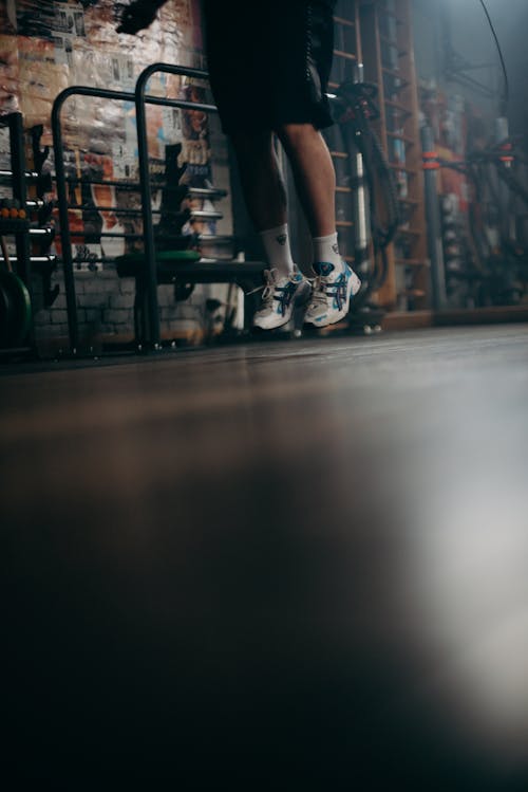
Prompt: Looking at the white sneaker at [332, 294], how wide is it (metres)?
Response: Probably around 0.09 m.

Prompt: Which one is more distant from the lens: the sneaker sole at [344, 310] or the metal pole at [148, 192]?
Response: The metal pole.

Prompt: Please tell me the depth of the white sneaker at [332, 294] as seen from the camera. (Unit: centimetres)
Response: Close to 300 cm.

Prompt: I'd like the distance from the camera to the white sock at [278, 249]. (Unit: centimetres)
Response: It's 306 cm away.

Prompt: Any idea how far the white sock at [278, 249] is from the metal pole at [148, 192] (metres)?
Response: I'd say 1.58 m.

